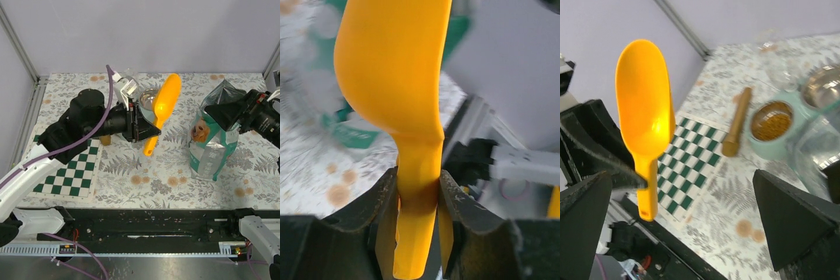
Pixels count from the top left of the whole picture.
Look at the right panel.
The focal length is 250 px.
How far does the hand need to go straight ahead to be even with the scoop at [645, 116] (mm)?
Approximately 110 mm.
Does the scoop at [645, 116] lie left or right of the jaws?
My answer: left.
